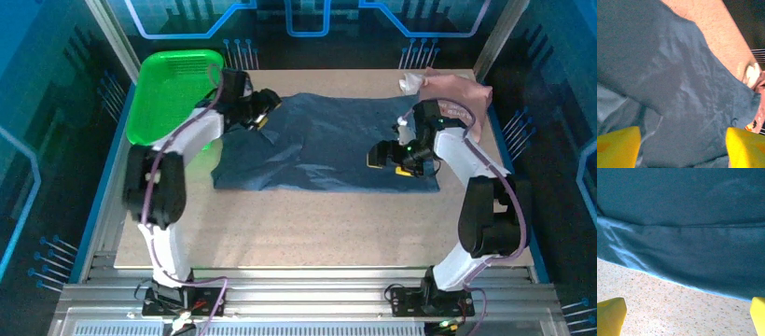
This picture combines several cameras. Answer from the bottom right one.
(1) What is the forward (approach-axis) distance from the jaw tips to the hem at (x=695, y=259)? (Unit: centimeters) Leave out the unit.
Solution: 8.8
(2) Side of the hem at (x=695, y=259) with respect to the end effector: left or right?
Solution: right
